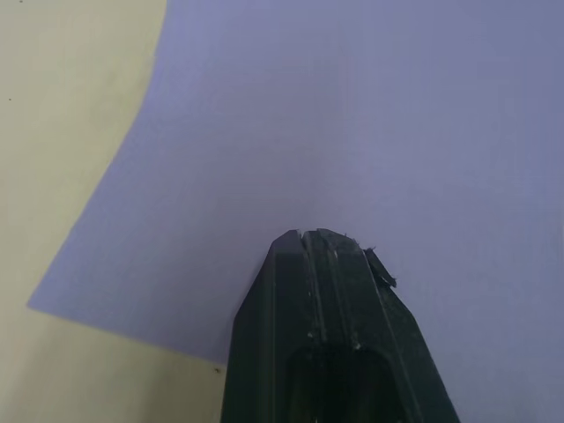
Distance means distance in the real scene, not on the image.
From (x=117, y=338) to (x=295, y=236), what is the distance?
0.167 feet

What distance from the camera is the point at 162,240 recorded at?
0.318 feet

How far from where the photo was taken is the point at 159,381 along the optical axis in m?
0.082

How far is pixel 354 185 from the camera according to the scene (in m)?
0.107

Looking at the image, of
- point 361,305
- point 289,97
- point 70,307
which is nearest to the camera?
point 361,305

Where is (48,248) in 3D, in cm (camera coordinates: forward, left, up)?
(9.4, 6.4, -1.0)

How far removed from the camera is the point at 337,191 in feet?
0.349

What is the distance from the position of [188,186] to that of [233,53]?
55mm

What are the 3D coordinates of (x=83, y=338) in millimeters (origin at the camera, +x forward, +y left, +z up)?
(85, 49, -32)

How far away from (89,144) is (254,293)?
0.256ft

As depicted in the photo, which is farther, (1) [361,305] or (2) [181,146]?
(2) [181,146]

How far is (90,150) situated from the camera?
10.9cm

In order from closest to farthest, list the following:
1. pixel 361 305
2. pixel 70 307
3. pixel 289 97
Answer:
pixel 361 305, pixel 70 307, pixel 289 97

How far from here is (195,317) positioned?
87 millimetres

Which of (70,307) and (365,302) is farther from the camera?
(70,307)

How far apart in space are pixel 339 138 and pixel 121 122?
0.073m

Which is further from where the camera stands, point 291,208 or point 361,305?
point 291,208

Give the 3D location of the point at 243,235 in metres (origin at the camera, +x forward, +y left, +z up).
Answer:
(0.099, 0.011, -0.007)

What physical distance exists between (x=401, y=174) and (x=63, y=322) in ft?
0.340

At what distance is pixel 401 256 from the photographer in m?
0.097

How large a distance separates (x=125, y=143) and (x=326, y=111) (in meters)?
0.067

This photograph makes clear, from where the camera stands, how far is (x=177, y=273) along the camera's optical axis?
0.093 meters

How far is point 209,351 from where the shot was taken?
83 millimetres
